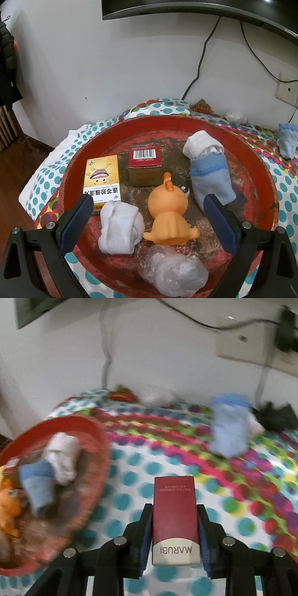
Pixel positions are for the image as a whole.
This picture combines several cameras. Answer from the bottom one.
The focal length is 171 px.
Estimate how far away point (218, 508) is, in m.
0.194
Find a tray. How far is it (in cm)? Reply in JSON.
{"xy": [94, 466], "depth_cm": 24.8}
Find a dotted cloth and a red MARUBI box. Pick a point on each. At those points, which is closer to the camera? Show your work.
Dotted cloth: pixel (287, 507), depth ~ 18.5 cm
Red MARUBI box: pixel (175, 518), depth ~ 10.0 cm
Compare the depths: 10.0 < 18.5
Closer to the camera: red MARUBI box
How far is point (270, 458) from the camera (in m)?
0.244
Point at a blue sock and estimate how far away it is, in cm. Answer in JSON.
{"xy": [229, 427], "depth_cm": 22.9}
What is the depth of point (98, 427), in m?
0.259
